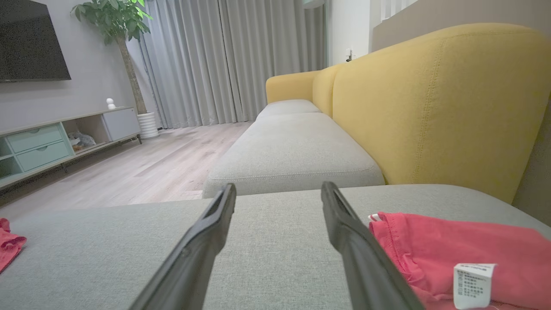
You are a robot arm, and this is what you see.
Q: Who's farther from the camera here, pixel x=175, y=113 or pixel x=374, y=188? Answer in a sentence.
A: Of pixel x=175, y=113 and pixel x=374, y=188, the more remote from the camera is pixel x=175, y=113.
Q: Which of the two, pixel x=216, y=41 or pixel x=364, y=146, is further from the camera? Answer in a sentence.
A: Between pixel x=216, y=41 and pixel x=364, y=146, the one lying at greater depth is pixel x=216, y=41.
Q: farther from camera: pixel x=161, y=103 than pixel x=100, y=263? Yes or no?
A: Yes
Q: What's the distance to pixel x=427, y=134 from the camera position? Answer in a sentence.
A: Pixel x=427, y=134 is at a depth of 49.3 centimetres.
